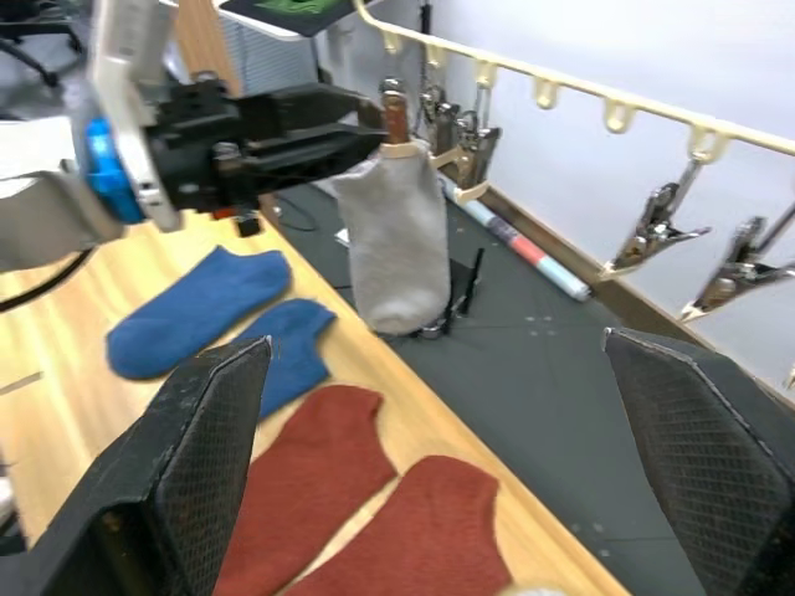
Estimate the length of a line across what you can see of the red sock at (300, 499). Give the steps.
Actual span ≈ 7.8 cm
Endpoints: (258, 458), (334, 532)
Apparent span = √((334 - 258)² + (532 - 458)²) = 106 px
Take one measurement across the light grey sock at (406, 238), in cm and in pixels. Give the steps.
Actual span ≈ 7.6 cm
Endpoints: (349, 250), (447, 230)
Apparent span = √((447 - 349)² + (250 - 230)²) = 100 px
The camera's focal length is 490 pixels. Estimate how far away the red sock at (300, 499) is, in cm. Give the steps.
Depth = focal length · actual span / apparent span = 490 · 7.8 / 106 = 36.1 cm
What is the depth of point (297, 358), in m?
0.419
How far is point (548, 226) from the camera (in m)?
1.302
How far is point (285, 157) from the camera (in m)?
0.230
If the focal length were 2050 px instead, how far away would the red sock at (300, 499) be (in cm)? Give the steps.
Depth = focal length · actual span / apparent span = 2050 · 7.8 / 106 = 150.8 cm
